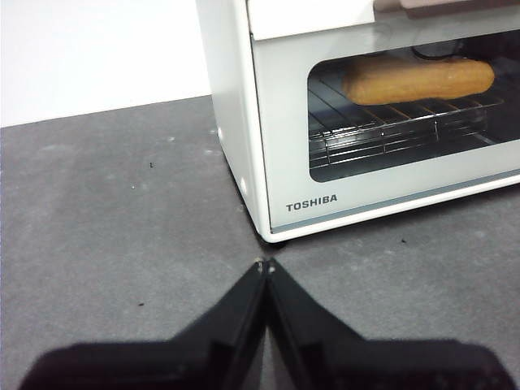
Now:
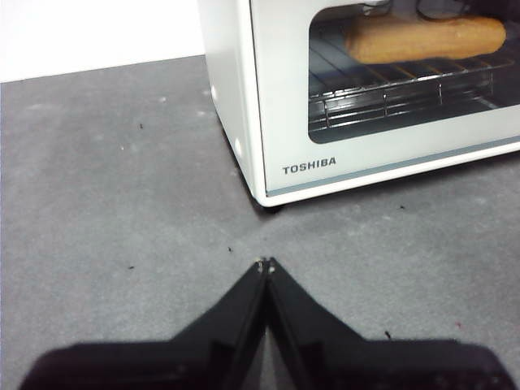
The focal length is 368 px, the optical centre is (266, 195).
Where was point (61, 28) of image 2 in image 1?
[75, 74]
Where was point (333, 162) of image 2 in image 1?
[334, 198]
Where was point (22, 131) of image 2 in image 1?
[37, 171]
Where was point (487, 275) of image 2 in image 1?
[489, 308]
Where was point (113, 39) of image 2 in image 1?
[124, 83]
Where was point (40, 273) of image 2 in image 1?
[53, 311]
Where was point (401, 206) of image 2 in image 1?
[402, 240]
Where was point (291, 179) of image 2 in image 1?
[294, 215]
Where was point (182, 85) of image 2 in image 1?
[190, 125]
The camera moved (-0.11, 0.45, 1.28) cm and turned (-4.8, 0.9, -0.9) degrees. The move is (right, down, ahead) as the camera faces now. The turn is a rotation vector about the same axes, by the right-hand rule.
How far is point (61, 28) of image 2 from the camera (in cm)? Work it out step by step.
In image 1: (75, 74)
Lens distortion: small
Without the rotation = (75, 74) rotated by (4.8, -0.9, 0.9) degrees = (63, 34)
Shift in y = 34 − 28 = 6 px, too small to triangulate
Estimated depth ≈ 60.1 cm
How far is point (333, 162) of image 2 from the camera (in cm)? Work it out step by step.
In image 1: (334, 198)
Lens distortion: small
Without the rotation = (334, 198) rotated by (4.8, -0.9, 0.9) degrees = (328, 168)
Shift in y = 168 − 162 = 6 px, too small to triangulate
Estimated depth ≈ 26.9 cm
